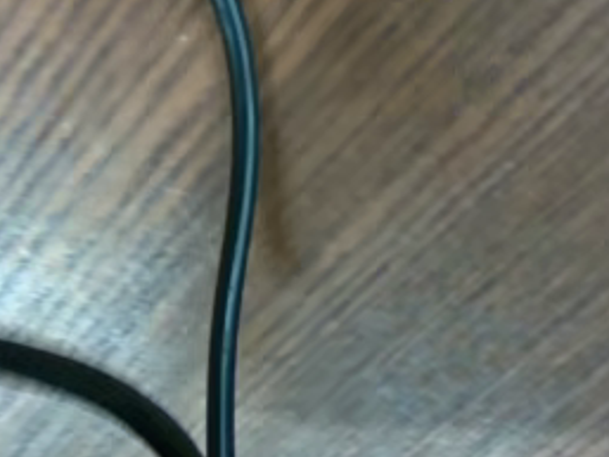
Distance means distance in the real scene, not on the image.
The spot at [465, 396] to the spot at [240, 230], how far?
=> The distance from the spot at [465, 396] to the spot at [240, 230] is 4.0 centimetres.
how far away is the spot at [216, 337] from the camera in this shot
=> Looking through the camera, the spot at [216, 337] is about 10.6 centimetres away.
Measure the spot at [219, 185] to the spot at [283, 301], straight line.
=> The direct distance between the spot at [219, 185] and the spot at [283, 301] works out to 1.9 centimetres.
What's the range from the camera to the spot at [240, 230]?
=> The spot at [240, 230] sits 10.2 centimetres from the camera.
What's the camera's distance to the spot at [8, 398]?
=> In camera coordinates, the spot at [8, 398] has a depth of 11.4 centimetres.
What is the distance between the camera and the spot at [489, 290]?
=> From the lens, the spot at [489, 290] is about 10.6 centimetres away.
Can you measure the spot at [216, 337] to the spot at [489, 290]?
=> The spot at [216, 337] and the spot at [489, 290] sit about 3.7 centimetres from each other.
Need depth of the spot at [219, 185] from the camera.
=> As far as I can tell, the spot at [219, 185] is 10.2 centimetres from the camera.
